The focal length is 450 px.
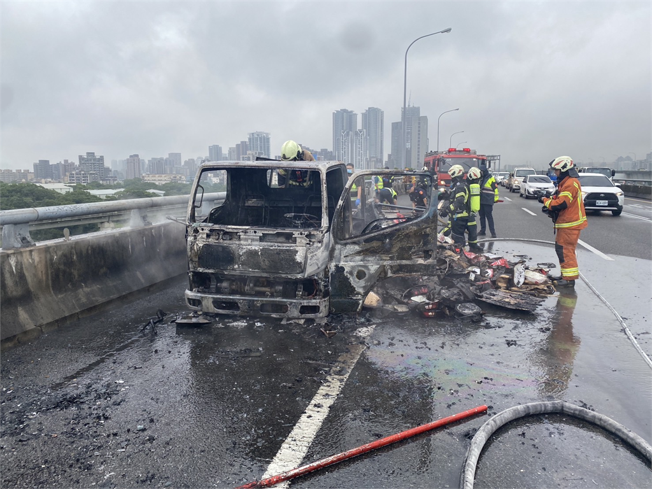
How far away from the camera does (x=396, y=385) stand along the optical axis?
12.4 feet

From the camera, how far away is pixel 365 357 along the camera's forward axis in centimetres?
434

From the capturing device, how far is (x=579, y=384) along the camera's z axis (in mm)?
3834

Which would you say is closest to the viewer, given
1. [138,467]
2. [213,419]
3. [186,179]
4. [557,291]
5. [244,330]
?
[138,467]

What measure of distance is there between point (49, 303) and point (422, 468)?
4.32m

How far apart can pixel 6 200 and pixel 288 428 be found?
14.7 feet

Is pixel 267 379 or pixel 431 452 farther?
pixel 267 379

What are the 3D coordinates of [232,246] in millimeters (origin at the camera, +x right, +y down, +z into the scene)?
(-1030, 25, 4992)

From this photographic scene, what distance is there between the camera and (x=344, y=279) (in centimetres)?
518

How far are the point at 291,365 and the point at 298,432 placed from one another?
110 cm

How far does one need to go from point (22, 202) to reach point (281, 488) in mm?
4617

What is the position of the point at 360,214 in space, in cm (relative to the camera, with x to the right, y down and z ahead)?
(54, -46, 706)

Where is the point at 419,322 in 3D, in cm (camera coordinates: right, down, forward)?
(112, 93, 541)

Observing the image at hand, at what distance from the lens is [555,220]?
7.27 m

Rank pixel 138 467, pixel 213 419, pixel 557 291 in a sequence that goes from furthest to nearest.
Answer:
pixel 557 291, pixel 213 419, pixel 138 467

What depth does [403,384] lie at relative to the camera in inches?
149

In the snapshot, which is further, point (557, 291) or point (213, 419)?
point (557, 291)

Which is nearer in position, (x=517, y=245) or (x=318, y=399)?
(x=318, y=399)

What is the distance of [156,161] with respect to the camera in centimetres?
1788

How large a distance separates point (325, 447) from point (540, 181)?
92.1 ft

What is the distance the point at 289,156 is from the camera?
7.38 meters

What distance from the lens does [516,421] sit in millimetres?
3234

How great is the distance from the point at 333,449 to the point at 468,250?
24.6ft
